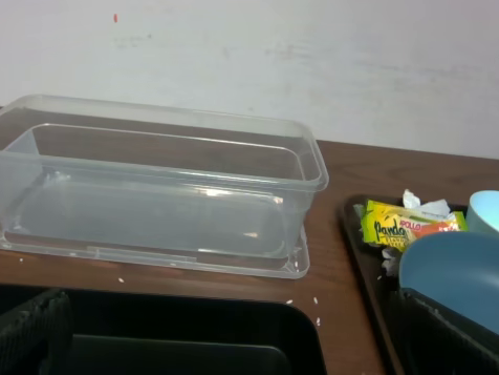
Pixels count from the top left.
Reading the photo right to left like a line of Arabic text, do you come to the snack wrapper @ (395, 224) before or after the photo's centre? before
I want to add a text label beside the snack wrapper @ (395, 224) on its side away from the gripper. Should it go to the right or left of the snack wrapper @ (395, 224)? right
